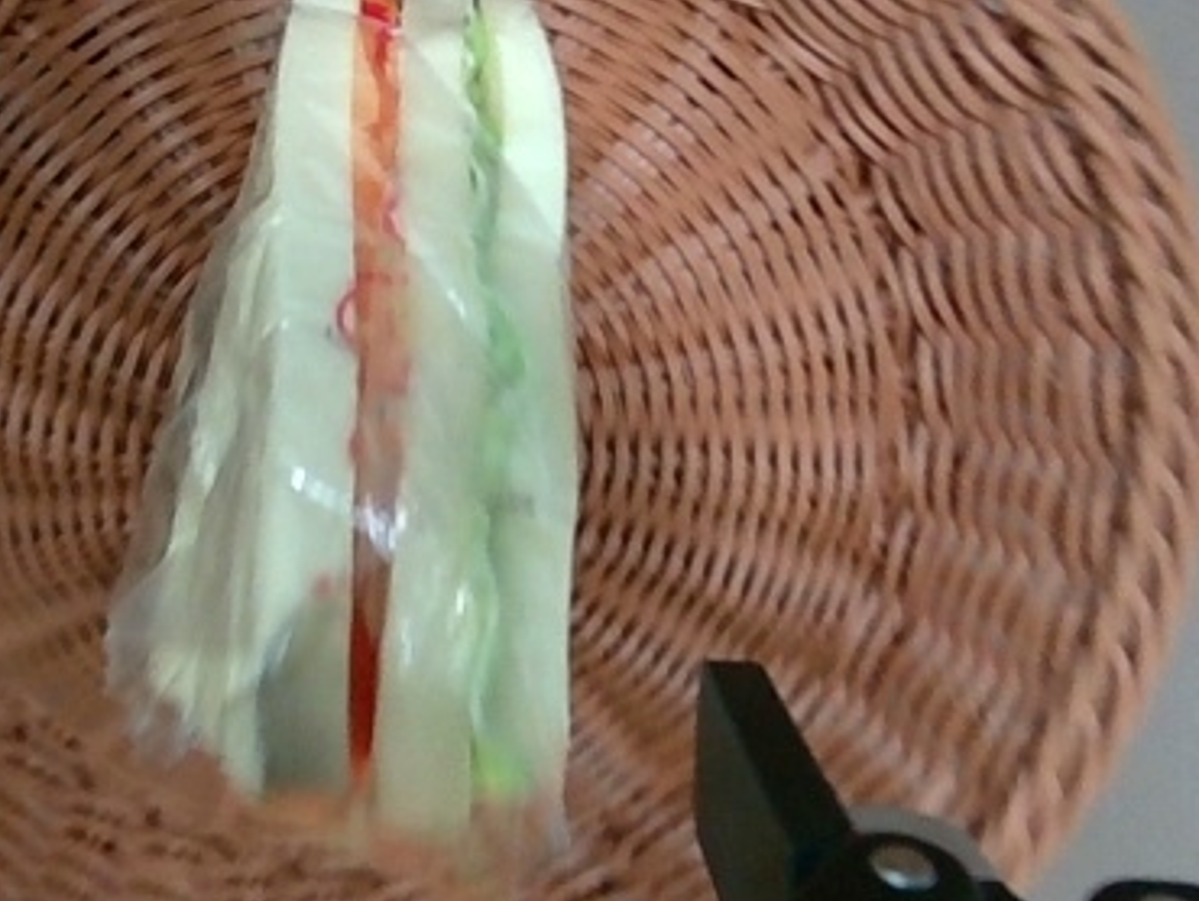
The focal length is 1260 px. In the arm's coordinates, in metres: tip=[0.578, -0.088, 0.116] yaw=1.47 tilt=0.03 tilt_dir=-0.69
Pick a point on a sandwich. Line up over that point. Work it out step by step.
Sandwich: at (374, 452)
Spot straight below the gripper: (336, 678)
Error right in the picture ≈ 0.005 m
Error up in the picture ≈ 0.029 m
Picture right, in the arm's axes = (cos(yaw), sin(yaw)) = (cos(1.47), sin(1.47)) = (0.101, 0.995)
Picture up, in the arm's axes = (-sin(yaw), cos(yaw)) = (-0.995, 0.101)
Move = error right · picture right + error up · picture up = 0.005 · (0.101, 0.995) + 0.029 · (-0.995, 0.101) = (-0.028, 0.008) m
Goal = tip + move = (0.578, -0.088) + (-0.028, 0.008) = (0.550, -0.080) m
Distance to move = √((-0.028)² + 0.008²) = 0.029 m
Lined up to begin with (within 0.02 m)? 0.029 ≥ 0.02, so no
